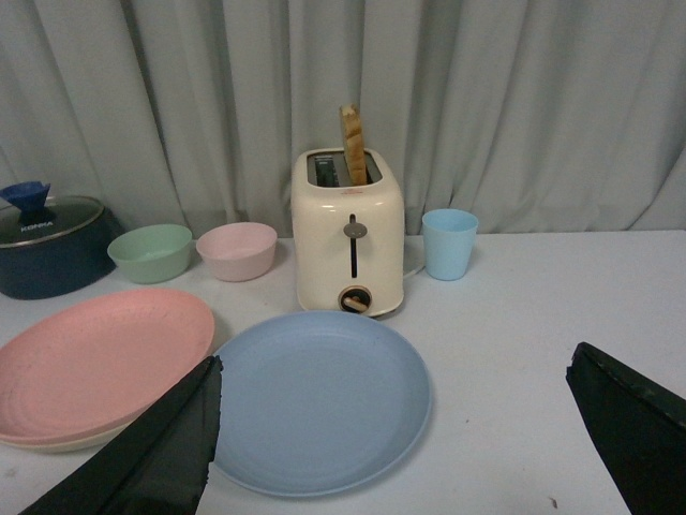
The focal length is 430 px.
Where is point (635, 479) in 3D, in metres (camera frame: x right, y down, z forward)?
(0.056, 0.041, 0.081)

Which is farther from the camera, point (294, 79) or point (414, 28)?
point (294, 79)

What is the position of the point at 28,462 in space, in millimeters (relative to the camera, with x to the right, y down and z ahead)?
(-278, 176, 373)

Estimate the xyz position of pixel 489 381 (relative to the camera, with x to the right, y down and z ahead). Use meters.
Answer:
(0.151, 0.123, 0.441)

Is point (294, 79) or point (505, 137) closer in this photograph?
point (294, 79)

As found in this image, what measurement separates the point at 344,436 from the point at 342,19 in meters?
0.490

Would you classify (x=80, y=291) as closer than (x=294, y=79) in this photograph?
No

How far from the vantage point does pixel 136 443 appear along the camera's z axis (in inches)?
2.80

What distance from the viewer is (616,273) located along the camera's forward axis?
0.616 meters

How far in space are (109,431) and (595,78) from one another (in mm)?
705

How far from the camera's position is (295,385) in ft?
1.422

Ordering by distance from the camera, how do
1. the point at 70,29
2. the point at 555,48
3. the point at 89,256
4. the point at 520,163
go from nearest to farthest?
the point at 70,29 < the point at 555,48 < the point at 89,256 < the point at 520,163

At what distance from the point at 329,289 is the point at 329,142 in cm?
24.1

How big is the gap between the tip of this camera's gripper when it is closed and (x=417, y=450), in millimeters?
312

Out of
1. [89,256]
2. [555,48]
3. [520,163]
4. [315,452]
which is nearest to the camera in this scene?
[315,452]

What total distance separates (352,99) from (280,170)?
0.148 metres

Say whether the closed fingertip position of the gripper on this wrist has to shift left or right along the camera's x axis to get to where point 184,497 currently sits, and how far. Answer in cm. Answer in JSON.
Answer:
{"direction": "left", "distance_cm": 3.8}

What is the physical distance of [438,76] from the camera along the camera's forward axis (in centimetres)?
58.5

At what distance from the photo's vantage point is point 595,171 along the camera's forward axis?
25.64 inches

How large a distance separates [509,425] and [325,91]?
468 millimetres

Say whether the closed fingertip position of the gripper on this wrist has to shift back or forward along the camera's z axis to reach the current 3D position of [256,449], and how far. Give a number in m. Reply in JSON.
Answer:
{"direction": "forward", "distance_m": 0.270}

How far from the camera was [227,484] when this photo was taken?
349mm

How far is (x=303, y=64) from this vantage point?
558 mm

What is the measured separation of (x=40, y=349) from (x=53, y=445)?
0.166 meters

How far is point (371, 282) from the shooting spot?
0.498 metres

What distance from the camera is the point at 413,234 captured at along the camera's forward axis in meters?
0.724

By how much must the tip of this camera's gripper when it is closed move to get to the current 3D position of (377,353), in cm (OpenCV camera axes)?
(3.0, 7.7, 36.6)
